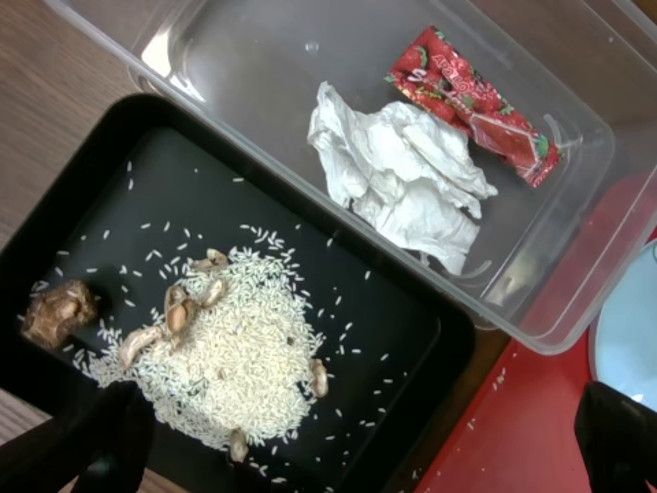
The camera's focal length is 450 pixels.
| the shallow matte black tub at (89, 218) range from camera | 29.7 centimeters |
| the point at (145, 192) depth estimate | 30.0 centimeters |
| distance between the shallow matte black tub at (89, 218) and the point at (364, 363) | 20.8 centimeters |
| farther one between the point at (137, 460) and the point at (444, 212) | the point at (444, 212) |
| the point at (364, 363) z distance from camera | 32.0 centimeters |
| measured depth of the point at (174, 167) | 30.1 centimeters |
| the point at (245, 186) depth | 30.6 centimeters |
